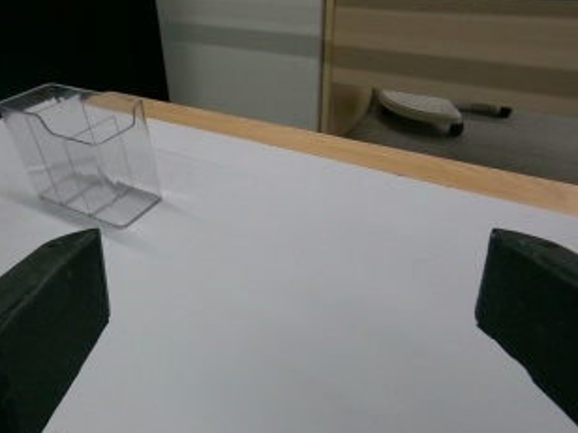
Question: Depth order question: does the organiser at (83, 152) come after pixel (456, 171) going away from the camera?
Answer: no

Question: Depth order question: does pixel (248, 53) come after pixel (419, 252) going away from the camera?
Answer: yes

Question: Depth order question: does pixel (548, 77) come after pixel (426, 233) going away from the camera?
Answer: yes

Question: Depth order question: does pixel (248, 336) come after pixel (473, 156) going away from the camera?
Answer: no

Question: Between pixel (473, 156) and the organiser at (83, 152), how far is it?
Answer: Just about 168.3 centimetres.

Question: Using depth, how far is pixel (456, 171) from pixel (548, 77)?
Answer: Roughly 101.0 centimetres.

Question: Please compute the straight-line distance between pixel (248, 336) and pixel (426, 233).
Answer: I'd say 18.1 centimetres.

